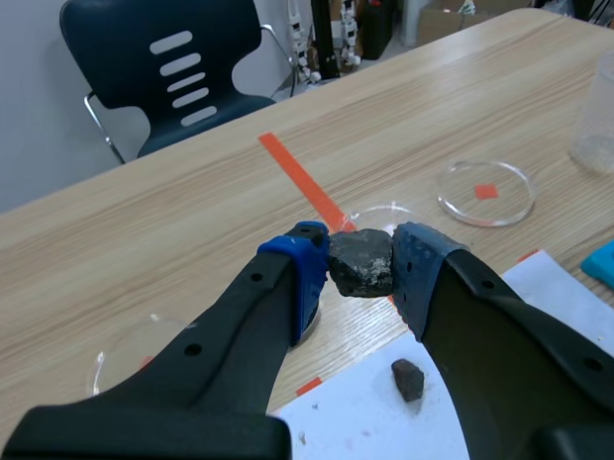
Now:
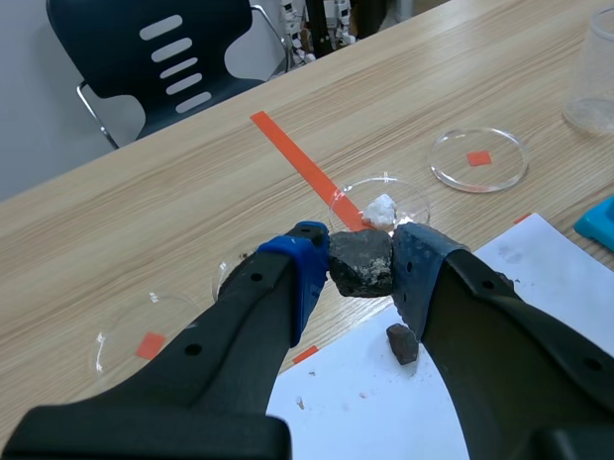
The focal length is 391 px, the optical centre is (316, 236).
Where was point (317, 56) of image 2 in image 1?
[323, 76]
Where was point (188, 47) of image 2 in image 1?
[197, 63]
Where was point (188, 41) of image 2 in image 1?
[197, 56]
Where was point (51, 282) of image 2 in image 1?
[51, 298]
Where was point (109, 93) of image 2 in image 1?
[116, 104]
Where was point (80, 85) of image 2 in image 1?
[88, 96]
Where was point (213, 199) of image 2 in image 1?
[219, 220]
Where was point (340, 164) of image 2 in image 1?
[347, 191]
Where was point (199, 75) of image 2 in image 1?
[206, 90]
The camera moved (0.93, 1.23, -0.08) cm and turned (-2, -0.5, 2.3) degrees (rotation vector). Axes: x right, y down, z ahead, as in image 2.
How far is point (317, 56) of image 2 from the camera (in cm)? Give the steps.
Same point in image 1: (323, 76)
Lens distortion: small
Corrected for the turn = (323, 76) rotated by (2, 0.5, -2.3) degrees = (320, 60)
Shift in y = 60 - 56 = 4 px, too small to triangulate
Estimated depth ≈ 184.1 cm
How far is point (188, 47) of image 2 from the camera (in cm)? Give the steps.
Same point in image 1: (197, 63)
Lens distortion: small
Corrected for the turn = (197, 63) rotated by (2, 0.5, -2.3) degrees = (192, 52)
Shift in y = 52 - 47 = 5 px, too small to triangulate
Estimated depth ≈ 100.2 cm
